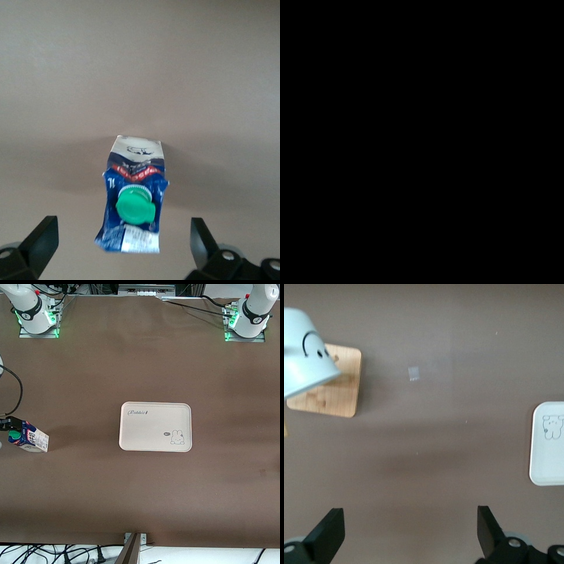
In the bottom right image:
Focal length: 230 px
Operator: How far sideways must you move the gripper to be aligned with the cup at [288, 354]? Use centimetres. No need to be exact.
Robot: 15 cm left
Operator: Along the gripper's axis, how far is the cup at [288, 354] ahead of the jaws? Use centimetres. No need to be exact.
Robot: Approx. 10 cm
